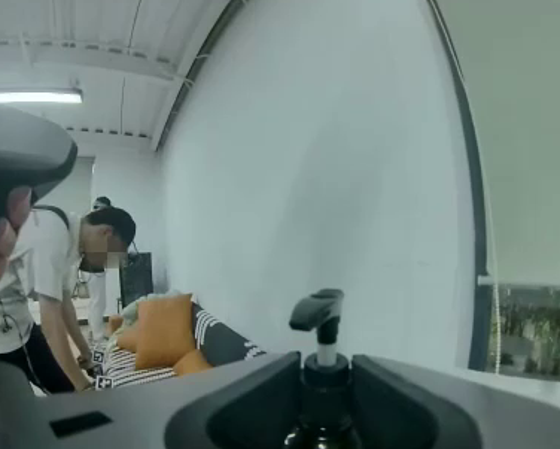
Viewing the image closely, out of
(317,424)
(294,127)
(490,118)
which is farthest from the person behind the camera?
(294,127)

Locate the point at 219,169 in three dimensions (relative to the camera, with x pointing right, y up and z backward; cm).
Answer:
(-31.9, 28.7, -118.1)

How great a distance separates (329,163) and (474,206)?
0.359 metres

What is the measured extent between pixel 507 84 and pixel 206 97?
174.4 centimetres

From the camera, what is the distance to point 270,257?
751 mm

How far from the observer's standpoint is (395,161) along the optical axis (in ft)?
1.293

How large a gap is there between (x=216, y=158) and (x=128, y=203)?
8.946 ft

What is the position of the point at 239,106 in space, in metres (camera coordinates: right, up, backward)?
(-0.211, 0.562, -1.040)

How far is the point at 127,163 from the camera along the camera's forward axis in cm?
324.8

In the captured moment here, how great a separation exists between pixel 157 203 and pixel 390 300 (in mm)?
3678

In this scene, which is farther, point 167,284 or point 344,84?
point 167,284

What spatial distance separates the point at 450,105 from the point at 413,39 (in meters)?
0.173

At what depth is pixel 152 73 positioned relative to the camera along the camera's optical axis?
1898mm

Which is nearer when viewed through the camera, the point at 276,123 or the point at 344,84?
the point at 344,84

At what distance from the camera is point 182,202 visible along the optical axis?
1889 mm

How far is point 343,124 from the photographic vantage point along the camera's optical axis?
51.0 cm

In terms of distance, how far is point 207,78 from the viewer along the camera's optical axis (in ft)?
5.337

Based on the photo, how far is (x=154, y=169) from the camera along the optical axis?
3.429m

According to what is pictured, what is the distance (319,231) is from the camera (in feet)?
1.852

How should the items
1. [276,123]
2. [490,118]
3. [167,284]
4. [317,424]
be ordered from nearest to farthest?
[317,424]
[490,118]
[276,123]
[167,284]

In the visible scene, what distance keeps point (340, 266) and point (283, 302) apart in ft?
0.893

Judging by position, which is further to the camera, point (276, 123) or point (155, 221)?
point (155, 221)

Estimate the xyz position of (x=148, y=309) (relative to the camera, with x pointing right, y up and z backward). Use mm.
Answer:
(-899, -542, -1391)
